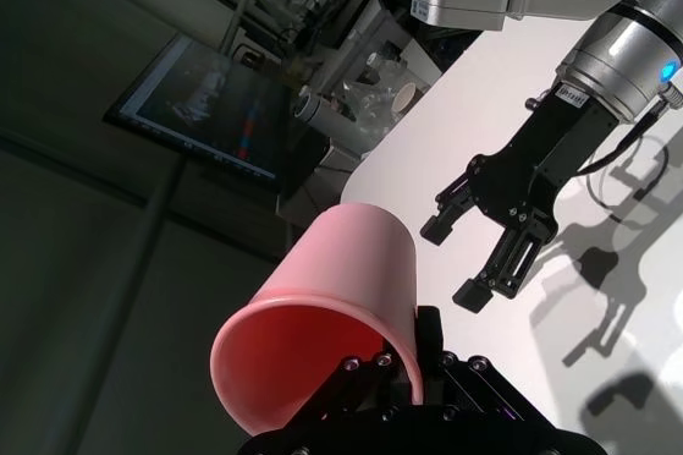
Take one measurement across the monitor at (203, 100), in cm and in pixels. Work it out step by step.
Real size ~ 36.2 cm
Edges: (141, 76), (286, 134)
Size in the image = sqrt((286 - 141)**2 + (134 - 76)**2) = 156 px
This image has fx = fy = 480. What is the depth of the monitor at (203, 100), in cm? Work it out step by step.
Depth = focal length * real size / size in the image = 480 * 36.2 / 156 = 111.4 cm
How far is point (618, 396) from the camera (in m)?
0.310
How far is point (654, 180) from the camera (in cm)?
36.3
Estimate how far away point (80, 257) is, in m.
1.072
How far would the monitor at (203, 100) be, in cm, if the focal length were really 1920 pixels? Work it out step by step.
Depth = focal length * real size / size in the image = 1920 * 36.2 / 156 = 445.5 cm
